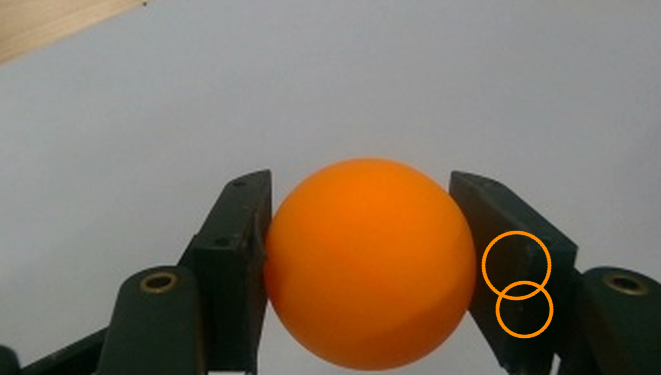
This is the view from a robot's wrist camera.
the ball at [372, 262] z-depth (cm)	7.9
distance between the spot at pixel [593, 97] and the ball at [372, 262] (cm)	29.3
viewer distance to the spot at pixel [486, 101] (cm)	29.2
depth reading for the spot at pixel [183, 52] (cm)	28.1
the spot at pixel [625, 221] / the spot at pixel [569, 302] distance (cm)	22.2
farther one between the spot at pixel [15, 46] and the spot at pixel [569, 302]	spot at pixel [15, 46]
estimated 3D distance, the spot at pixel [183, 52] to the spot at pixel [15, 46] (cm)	12.0
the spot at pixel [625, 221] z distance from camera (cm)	25.8
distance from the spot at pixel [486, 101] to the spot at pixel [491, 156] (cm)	4.3
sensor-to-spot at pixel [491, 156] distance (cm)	26.9
